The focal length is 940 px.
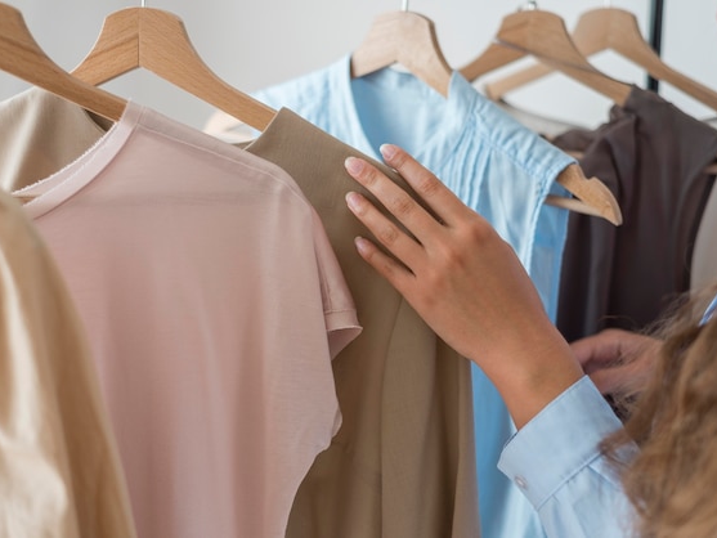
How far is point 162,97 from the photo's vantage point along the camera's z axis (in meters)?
1.42

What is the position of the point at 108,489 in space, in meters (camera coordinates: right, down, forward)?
(-0.12, 0.11, 0.45)

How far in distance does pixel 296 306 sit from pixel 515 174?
12.7 inches

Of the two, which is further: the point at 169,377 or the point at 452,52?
the point at 452,52

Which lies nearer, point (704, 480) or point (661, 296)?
point (704, 480)

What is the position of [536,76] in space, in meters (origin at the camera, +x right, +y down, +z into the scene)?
(0.24, -0.26, 1.26)

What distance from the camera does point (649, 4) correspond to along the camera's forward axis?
4.80ft

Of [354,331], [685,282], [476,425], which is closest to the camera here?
[354,331]

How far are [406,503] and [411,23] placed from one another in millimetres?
434

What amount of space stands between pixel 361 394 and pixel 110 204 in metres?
0.23

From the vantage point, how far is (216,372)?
0.60m

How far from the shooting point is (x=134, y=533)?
457mm

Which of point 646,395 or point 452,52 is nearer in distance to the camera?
point 646,395

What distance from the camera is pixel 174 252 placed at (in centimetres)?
59

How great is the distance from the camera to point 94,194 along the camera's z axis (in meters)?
0.56

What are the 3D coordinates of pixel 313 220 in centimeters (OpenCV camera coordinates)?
(-3, -3, 62)

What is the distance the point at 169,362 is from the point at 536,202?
389 mm

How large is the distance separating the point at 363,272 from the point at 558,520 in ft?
0.72

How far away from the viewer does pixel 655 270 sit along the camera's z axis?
38.8 inches

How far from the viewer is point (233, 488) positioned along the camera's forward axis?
2.00 feet

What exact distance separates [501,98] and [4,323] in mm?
1018

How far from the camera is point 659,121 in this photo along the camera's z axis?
3.24ft

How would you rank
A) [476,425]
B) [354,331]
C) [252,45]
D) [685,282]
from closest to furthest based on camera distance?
[354,331]
[476,425]
[685,282]
[252,45]
